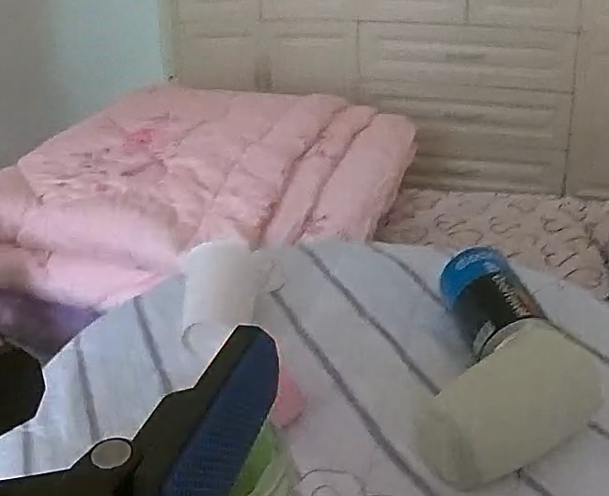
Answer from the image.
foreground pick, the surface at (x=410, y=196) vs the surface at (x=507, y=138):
the surface at (x=410, y=196)
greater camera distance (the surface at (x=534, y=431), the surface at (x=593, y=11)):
the surface at (x=593, y=11)
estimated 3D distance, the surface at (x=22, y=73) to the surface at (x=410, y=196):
2.16 metres
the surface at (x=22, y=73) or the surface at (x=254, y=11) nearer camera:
the surface at (x=254, y=11)
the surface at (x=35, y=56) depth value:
2.70 metres
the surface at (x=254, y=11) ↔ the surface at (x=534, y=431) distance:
2.06 metres
